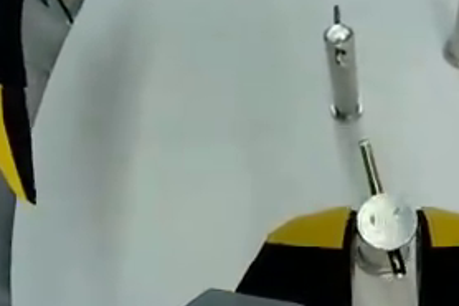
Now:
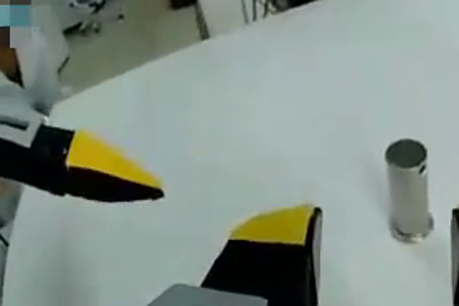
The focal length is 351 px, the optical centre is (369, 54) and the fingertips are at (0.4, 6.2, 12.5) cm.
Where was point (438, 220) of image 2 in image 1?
out of view
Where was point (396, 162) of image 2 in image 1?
out of view
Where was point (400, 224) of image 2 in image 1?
[453, 47]
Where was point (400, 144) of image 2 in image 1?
out of view
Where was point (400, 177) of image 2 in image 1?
out of view
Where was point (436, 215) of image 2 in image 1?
out of view
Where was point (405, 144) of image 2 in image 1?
out of view
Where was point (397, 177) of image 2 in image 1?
out of view
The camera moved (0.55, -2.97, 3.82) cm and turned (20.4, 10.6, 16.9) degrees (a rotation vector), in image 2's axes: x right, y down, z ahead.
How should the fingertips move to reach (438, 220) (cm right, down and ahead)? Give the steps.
Same point in image 1: out of view, so can't triangulate
Estimated depth ≈ 18.6 cm
Right of the camera ≈ 4.0 cm
Down from the camera ≈ 9.7 cm
From the fingertips = (right, down, depth) − fingertips = (4.0, 9.7, 18.6) − (0.4, 6.2, 12.5) = (3.6, 3.5, 6.1) cm
Would the fingertips close on that exact spot? no
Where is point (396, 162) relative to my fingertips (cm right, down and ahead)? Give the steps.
Same point in image 1: out of view, so can't triangulate
Estimated depth ≈ 15.0 cm
Right of the camera ≈ 1.2 cm
Down from the camera ≈ 4.8 cm
From the fingertips = (right, down, depth) − fingertips = (1.2, 4.8, 15.0) − (0.4, 6.2, 12.5) = (0.8, -1.4, 2.5) cm
Would the fingertips close on that exact spot? no
